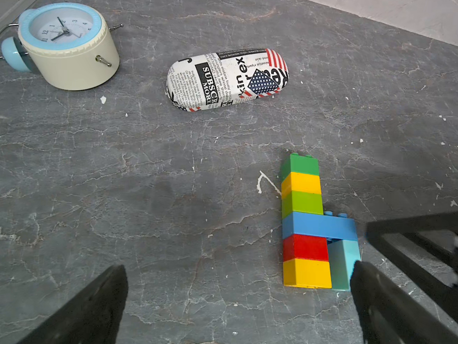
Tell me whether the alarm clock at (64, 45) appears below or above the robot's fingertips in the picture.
Above
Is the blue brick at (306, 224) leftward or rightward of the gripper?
Right
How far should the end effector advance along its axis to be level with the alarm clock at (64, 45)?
Approximately 19.1 cm
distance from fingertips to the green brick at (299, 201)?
Approximately 14.5 cm
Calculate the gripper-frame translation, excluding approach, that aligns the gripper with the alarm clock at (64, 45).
17.6 cm to the left, 6.8 cm up
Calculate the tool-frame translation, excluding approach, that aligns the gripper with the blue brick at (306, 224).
6.3 cm to the right, 7.0 cm down
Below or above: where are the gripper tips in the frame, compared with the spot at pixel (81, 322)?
Above
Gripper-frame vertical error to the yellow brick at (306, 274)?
9.1 cm down
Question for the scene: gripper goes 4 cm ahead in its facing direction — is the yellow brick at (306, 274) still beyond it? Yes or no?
Yes
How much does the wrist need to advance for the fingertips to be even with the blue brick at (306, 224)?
Approximately 10.2 cm
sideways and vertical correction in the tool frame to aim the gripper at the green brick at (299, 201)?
5.9 cm to the right, 5.8 cm down
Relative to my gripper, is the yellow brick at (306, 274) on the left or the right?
Right
